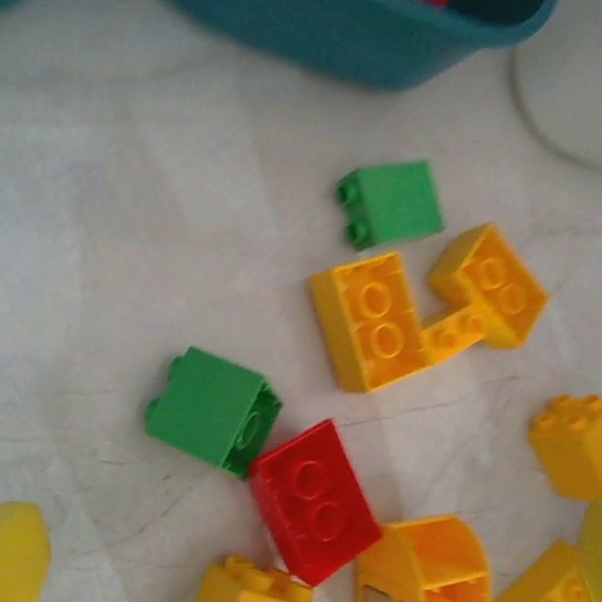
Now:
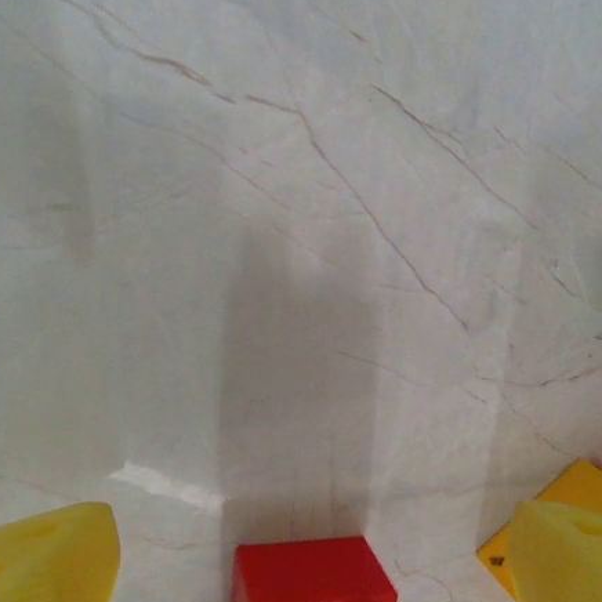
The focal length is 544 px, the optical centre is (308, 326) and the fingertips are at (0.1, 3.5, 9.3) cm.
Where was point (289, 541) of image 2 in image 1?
out of view
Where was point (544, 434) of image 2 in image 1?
[166, 562]
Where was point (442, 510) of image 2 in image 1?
out of view
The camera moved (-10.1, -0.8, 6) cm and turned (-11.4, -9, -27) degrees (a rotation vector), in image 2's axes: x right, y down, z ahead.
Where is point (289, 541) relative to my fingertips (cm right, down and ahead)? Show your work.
Match in image 1: out of view, so can't triangulate
Estimated depth: about 12.3 cm
Right of the camera = (x - centre x) * depth / focal length = (289 - 308) * 12.3 / 544 = -0.4 cm
Down from the camera = (y - centre y) * depth / focal length = (541 - 326) * 12.3 / 544 = 4.9 cm
Offset = (right, down, depth) - fingertips = (-0.4, 4.9, 12.3) - (0.1, 3.5, 9.3) = (-0.5, 1.4, 3.0) cm
If I closed now, would that point be between the fingertips? no
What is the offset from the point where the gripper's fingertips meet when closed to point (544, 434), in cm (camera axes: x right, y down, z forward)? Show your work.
Match in image 1: (166, 562)
Lens distortion: small
With the camera's turn undone = (166, 562) rotated by (11.4, 9, 27) degrees = (197, 378)
Parallax in x = 197 - 544 = -347 px
Pixels from centre = 197 - 308 = -111 px
Depth = (focal length * move right - pixels from centre * move ahead) / parallax = (544 * (-10.1) - (-111) * 6) / (-347) = (-5494.4 - (-666)) / (-347) = -4828.4 / (-347) = 13.9 cm
Right of the camera = (x - centre x) * depth / focal length = (544 - 308) * 13.9 / 544 = 6.0 cm
Down from the camera = (y - centre y) * depth / focal length = (434 - 326) * 13.9 / 544 = 2.8 cm
Offset = (right, down, depth) - fingertips = (6.0, 2.8, 13.9) - (0.1, 3.5, 9.3) = (5.9, -0.7, 4.6) cm
If I closed now, would that point be between the fingertips? no
